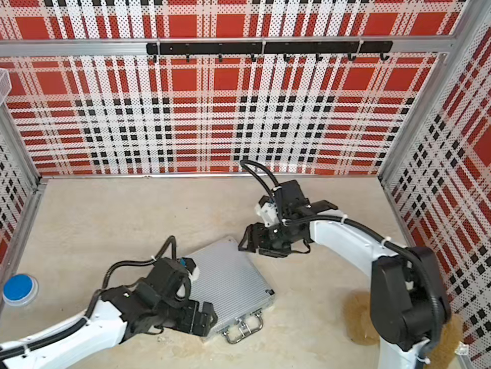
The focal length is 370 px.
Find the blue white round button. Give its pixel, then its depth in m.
(18, 292), 0.943 m
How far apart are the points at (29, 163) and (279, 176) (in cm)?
83.9
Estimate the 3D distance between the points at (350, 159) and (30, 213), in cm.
105.1
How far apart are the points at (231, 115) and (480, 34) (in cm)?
62.2
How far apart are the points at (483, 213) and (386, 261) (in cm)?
51.6
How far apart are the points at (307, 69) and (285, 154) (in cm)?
30.8
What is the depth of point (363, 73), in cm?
98.7
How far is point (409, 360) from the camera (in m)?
0.55
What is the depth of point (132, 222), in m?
1.13
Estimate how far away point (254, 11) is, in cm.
86.7
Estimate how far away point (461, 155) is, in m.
0.92
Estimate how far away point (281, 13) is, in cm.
86.8
